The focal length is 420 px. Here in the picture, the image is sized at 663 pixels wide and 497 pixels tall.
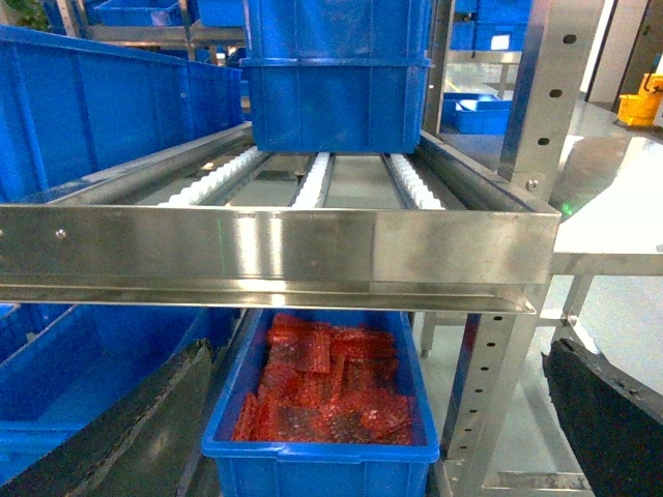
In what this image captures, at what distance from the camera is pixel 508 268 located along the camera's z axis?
14.47 inches

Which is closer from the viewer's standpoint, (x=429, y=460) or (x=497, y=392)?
(x=429, y=460)

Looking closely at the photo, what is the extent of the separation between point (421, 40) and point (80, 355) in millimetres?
1015

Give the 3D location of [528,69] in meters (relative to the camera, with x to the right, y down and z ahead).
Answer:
(0.197, -0.195, 0.427)

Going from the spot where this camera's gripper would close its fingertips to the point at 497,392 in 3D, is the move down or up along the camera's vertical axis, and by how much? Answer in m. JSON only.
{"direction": "down", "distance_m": 0.205}

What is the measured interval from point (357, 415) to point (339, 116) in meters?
0.559

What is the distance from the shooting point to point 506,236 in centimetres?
35.7

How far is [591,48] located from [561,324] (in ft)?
3.875

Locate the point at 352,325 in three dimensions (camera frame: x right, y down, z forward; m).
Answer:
(0.036, 0.166, 1.020)

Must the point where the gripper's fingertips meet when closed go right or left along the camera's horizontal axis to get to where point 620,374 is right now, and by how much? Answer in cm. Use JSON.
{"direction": "right", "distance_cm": 6.1}

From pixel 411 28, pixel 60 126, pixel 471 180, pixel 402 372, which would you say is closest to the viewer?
pixel 60 126

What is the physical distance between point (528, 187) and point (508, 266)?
154 mm

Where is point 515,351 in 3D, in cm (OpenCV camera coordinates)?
(27.9, 14.8, 65.3)

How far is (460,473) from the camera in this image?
759 mm

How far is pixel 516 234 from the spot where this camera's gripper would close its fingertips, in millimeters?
296

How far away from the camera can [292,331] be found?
3.215 ft

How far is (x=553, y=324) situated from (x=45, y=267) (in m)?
1.413

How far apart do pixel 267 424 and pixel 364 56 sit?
2.198 ft

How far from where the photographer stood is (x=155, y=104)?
70.3 centimetres

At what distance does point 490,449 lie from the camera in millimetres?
777

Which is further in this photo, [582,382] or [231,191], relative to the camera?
[231,191]

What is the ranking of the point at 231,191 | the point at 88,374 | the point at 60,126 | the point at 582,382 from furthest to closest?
1. the point at 88,374
2. the point at 231,191
3. the point at 60,126
4. the point at 582,382

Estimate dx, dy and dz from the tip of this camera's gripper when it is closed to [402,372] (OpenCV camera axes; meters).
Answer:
(0.124, 0.214, 0.758)

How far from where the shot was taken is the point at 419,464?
60.9 cm

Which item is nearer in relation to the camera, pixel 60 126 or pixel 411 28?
pixel 60 126

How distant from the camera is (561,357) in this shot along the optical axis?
95mm

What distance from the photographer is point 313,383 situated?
2.764 ft
